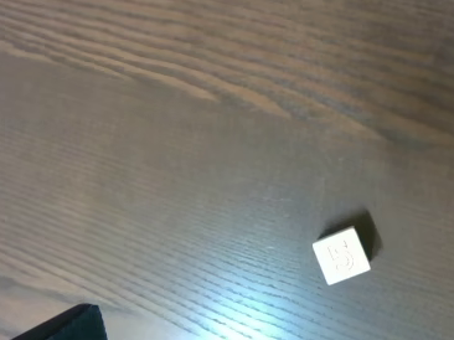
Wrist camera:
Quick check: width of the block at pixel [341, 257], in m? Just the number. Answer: 0.032
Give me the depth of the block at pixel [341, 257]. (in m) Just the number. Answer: 0.270
